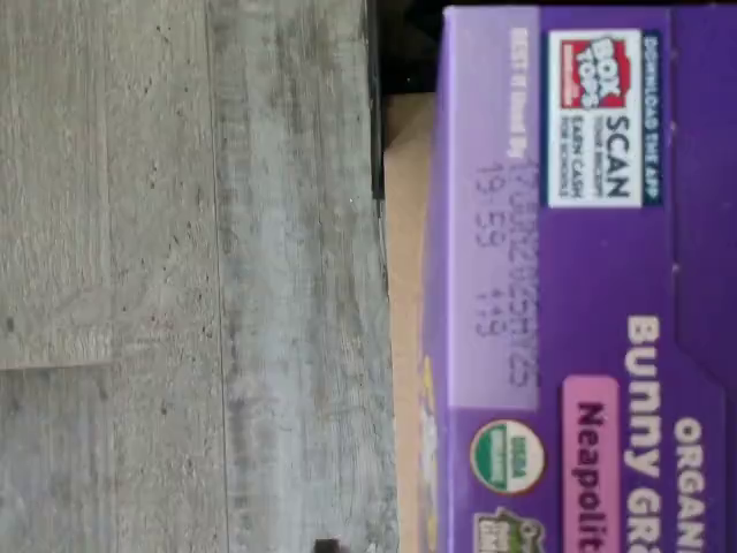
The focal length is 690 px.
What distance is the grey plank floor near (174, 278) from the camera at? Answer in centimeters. around 36.9cm
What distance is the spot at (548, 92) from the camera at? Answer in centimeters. around 9.7cm
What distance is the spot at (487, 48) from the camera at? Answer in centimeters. around 9.8cm
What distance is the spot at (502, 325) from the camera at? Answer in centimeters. around 9.6cm
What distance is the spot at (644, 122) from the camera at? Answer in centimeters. around 9.6cm
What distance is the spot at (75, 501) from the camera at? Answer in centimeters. around 36.0cm
